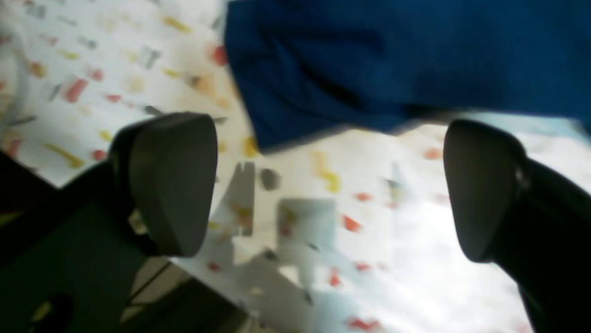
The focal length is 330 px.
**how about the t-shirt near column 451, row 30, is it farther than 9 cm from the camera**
yes

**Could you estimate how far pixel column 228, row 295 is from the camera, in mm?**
Roughly 206 mm.

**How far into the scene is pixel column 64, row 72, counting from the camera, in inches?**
Roughly 9.4 in.

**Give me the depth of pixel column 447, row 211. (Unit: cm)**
Roughly 18.0 cm.

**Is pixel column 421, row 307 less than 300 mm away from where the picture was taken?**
yes

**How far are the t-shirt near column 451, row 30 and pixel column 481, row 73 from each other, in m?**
Roughly 0.029 m in a straight line.

